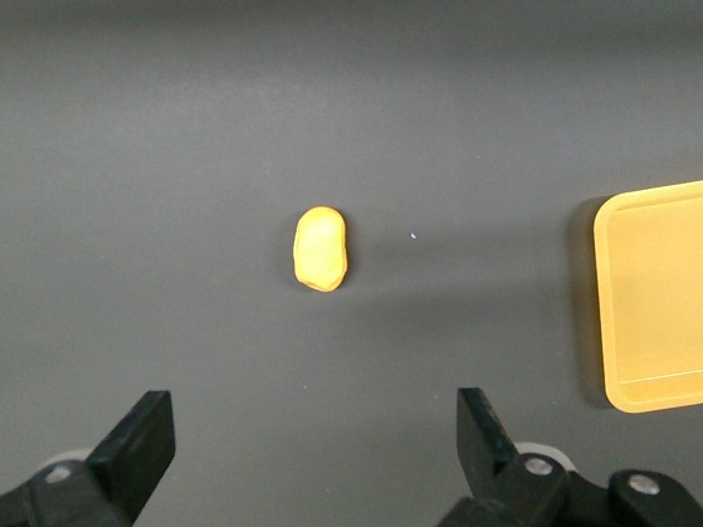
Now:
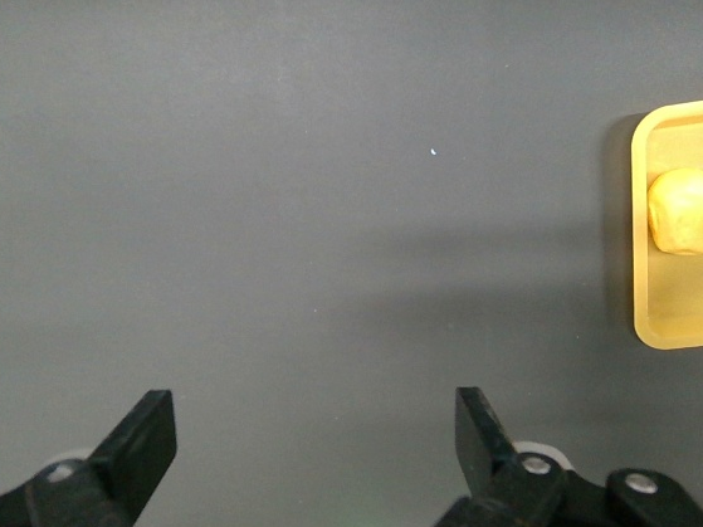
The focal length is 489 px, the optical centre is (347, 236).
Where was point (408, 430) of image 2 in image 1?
[398, 498]
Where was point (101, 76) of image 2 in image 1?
[94, 171]
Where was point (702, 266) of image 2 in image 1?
[662, 332]
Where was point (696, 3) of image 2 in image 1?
[641, 101]
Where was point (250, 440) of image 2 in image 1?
[244, 516]
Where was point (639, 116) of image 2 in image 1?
[601, 199]
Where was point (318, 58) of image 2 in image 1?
[304, 152]
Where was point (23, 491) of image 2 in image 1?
on the gripper
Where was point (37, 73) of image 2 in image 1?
[31, 169]
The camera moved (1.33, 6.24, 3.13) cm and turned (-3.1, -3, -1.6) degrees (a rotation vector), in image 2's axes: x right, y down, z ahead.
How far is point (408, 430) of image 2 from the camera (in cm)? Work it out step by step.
Match in image 1: (398, 498)
Lens distortion: small
Corrected for the turn = (398, 498) rotated by (3.1, 3, 1.6) degrees = (415, 468)
Parallax in y = 468 - 430 = 38 px
Pixels from centre = 468 - 236 = 232 px
Depth = (focal length · move down - pixels from centre · move ahead) / parallax = (489 · 6.24 - 232 · 3.13) / 38 = (3051.36 - 726.16) / 38 = 2325.2 / 38 = 61.2 cm
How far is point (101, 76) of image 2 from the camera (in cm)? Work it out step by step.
Match in image 1: (94, 171)
Lens distortion: small
Corrected for the turn = (94, 171) rotated by (3.1, 3, 1.6) degrees = (126, 139)
Parallax in y = 139 - 76 = 63 px
Pixels from centre = 139 - 236 = -97 px
Depth = (focal length · move down - pixels from centre · move ahead) / parallax = (489 · 6.24 - (-97) · 3.13) / 63 = (3051.36 - (-303.61)) / 63 = 3354.97 / 63 = 53.3 cm
